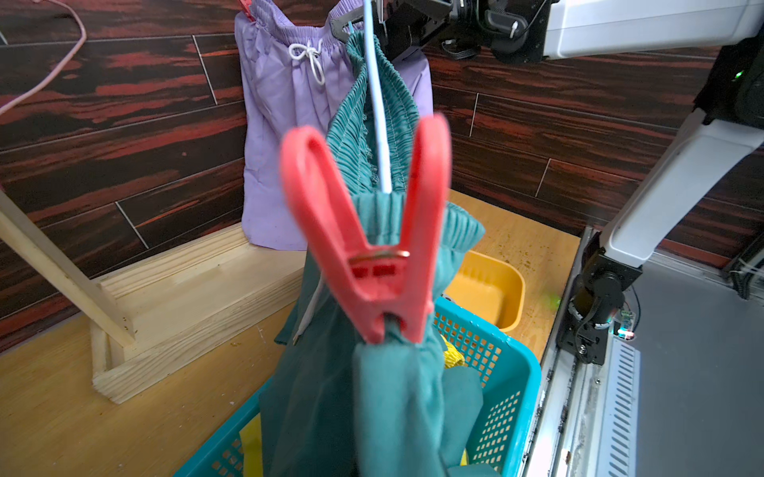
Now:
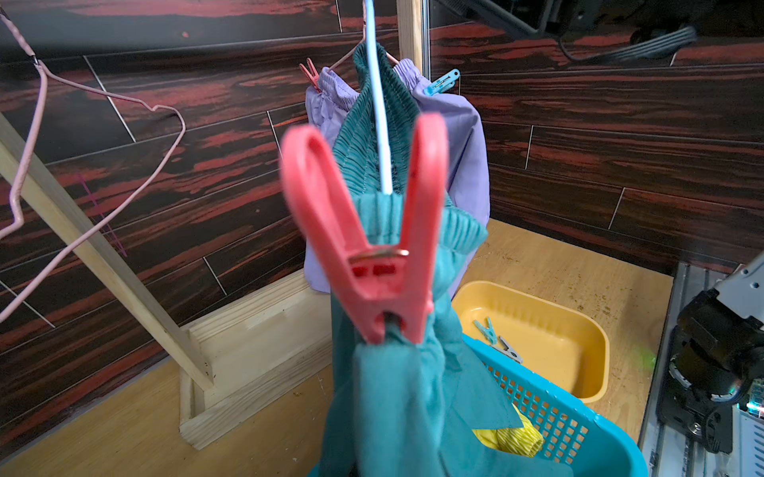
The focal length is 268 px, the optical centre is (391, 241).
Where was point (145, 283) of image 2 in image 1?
[41, 228]
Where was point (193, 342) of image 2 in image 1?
[108, 297]
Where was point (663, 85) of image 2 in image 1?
[586, 64]
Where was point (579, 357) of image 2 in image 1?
[502, 300]
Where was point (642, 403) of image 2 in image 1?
[546, 334]
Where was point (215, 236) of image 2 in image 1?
[131, 179]
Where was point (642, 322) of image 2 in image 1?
[553, 273]
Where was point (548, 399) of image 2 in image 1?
[471, 328]
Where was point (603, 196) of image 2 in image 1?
[533, 165]
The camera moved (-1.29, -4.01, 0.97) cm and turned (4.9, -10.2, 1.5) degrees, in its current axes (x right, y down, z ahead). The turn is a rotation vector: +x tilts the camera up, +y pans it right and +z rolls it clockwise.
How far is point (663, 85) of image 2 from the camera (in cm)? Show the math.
Match in image 1: (586, 64)
Lens distortion: small, but non-square pixels can throw off triangulation
Depth by eye ≈ 50.0 cm
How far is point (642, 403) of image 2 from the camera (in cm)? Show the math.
Match in image 1: (546, 334)
Lens distortion: small, but non-square pixels can throw off triangulation
Depth by eye ≈ 39.8 cm
